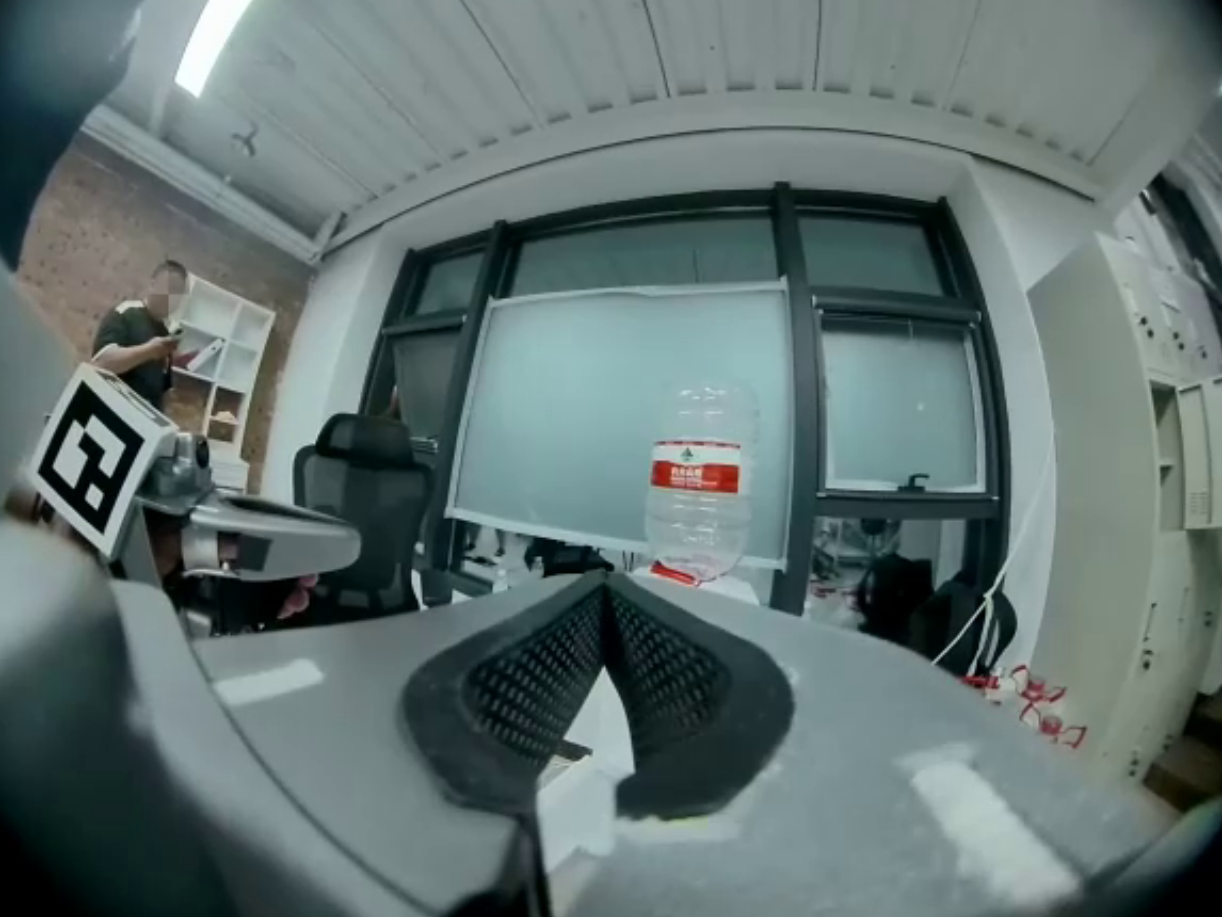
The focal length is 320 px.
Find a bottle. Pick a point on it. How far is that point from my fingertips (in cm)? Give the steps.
Where the fingertips would meet: pixel (587, 575), depth ≈ 10.7 cm
Bottle: pixel (698, 521), depth ≈ 60.6 cm
Ahead = object depth - fingertip depth = 60.6 - 10.7 = 49.9 cm
Right of the fingertips ≈ 18.4 cm
Down from the fingertips ≈ 13.9 cm
Distance = √(ahead² + right² + down²) = √(49.9² + 18.4² + 13.9²) = 55.0 cm
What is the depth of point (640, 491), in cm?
129.9
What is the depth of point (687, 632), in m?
0.064
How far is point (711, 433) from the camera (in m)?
0.623
